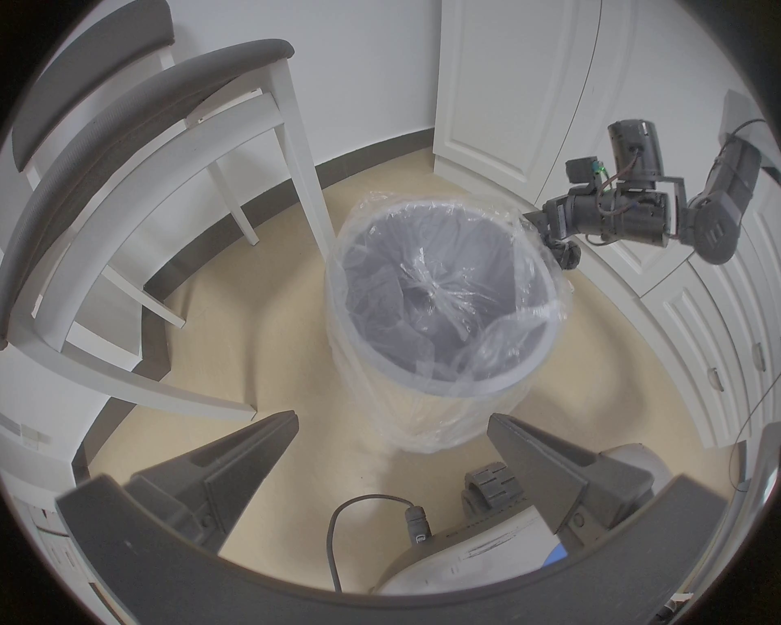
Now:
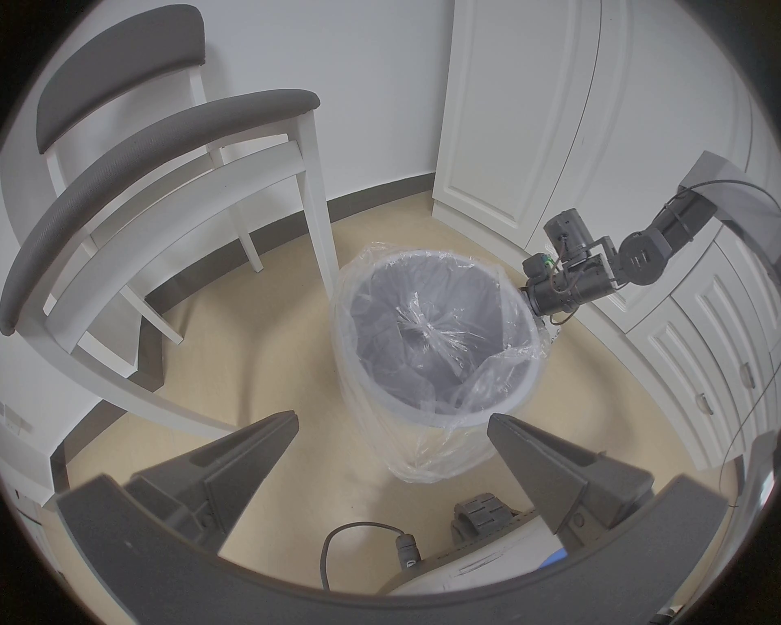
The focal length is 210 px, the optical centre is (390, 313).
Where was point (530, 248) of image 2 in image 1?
[539, 203]
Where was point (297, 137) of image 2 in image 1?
[271, 89]
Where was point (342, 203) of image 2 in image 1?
[335, 166]
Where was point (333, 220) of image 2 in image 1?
[326, 184]
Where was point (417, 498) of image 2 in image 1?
[427, 466]
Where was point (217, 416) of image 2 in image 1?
[225, 396]
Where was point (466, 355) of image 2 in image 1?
[474, 318]
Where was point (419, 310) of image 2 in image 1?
[424, 267]
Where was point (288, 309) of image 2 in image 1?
[286, 280]
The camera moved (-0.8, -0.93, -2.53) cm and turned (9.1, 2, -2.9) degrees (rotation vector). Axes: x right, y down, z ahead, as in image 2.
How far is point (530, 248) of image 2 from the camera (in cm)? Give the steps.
In image 1: (539, 203)
Lens distortion: too large to triangulate
Depth ≈ 54.8 cm
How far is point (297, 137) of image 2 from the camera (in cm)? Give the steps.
In image 1: (271, 89)
Lens distortion: too large to triangulate
Depth ≈ 18.0 cm
